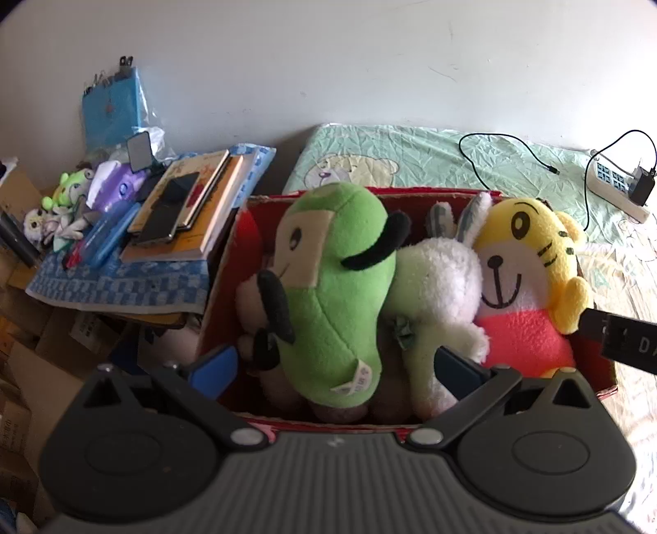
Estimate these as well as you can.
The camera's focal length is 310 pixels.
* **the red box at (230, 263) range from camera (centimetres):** 22.8
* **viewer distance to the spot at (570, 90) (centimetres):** 40.4
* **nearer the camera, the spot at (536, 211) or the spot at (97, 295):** spot at (536, 211)
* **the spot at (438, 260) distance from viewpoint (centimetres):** 17.9
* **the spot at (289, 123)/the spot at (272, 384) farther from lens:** spot at (289, 123)
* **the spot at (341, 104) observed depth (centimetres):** 56.2
